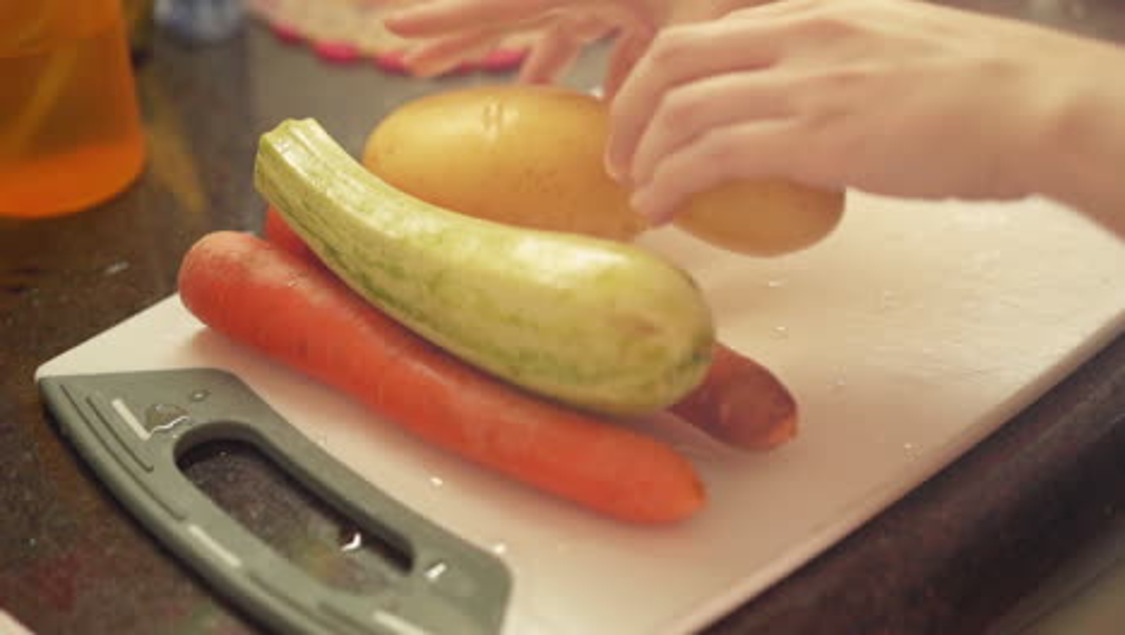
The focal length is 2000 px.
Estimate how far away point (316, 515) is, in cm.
66.3
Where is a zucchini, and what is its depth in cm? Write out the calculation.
Pixel: (496, 285)
Opposite edges: (256, 174), (703, 376)
Apparent span = sqrt((703 - 256)^2 + (376 - 174)^2) = 491 px
Physical span: about 15.8 cm
Depth = focal length * physical span / apparent span = 2000 * 15.8 / 491 = 64.4 cm
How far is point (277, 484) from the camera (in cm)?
67.5
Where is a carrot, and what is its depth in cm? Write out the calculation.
Pixel: (707, 405)
Opposite edges: (265, 227), (794, 424)
Apparent span = sqrt((794 - 265)^2 + (424 - 227)^2) = 564 px
Physical span: about 18.7 cm
Depth = focal length * physical span / apparent span = 2000 * 18.7 / 564 = 66.3 cm
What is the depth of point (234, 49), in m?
0.967
